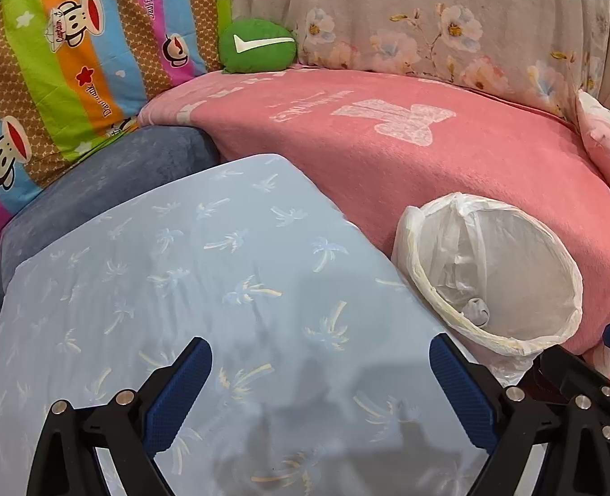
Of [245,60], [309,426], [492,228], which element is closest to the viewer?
[309,426]

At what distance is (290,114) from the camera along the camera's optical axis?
1.736 feet

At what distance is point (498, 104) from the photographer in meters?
0.630

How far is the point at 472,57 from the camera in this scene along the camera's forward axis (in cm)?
64.5

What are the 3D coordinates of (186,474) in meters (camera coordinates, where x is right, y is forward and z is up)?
(-0.097, 0.147, -0.174)

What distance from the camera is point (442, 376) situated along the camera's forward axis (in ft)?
0.308

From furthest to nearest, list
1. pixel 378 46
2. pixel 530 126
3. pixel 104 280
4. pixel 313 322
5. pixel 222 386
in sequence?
pixel 378 46, pixel 530 126, pixel 104 280, pixel 313 322, pixel 222 386

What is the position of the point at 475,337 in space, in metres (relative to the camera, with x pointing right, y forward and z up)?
(0.148, 0.198, -0.077)

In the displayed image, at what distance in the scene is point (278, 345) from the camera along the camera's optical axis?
0.755 feet

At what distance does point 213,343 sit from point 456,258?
0.375m

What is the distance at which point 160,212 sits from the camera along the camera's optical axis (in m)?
0.394

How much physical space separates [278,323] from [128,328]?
169 mm

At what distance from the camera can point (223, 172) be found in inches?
18.31

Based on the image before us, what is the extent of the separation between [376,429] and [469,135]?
0.536 meters

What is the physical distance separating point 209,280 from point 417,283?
0.712 feet

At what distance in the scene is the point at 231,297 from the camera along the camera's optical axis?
0.271 meters

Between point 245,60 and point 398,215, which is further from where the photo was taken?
point 245,60

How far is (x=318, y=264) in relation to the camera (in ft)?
0.970

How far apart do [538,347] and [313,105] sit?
0.610 meters

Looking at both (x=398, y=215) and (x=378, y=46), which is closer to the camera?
(x=398, y=215)

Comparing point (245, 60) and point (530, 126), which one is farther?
point (245, 60)

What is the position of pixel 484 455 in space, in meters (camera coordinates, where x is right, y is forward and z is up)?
(0.138, 0.135, -0.161)

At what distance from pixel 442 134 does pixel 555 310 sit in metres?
0.367
